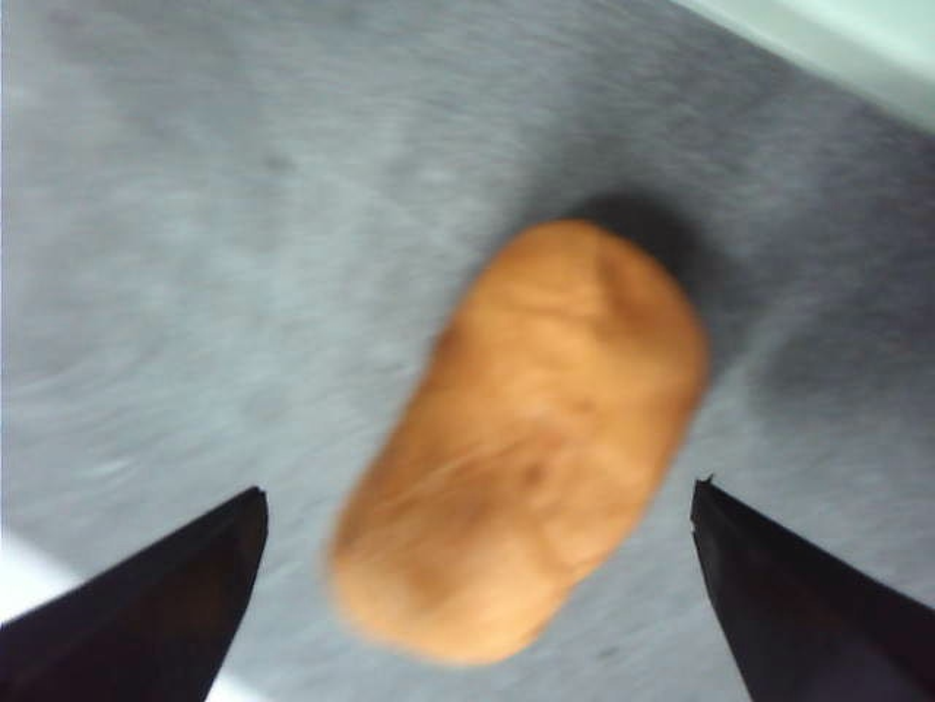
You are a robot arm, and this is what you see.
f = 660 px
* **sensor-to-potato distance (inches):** 4.6
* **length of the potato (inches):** 3.4
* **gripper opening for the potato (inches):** 1.9
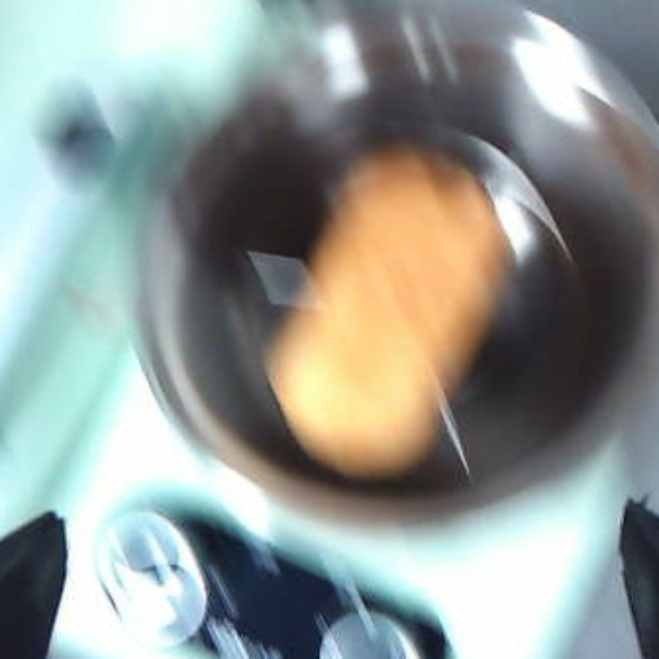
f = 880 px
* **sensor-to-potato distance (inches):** 9.6
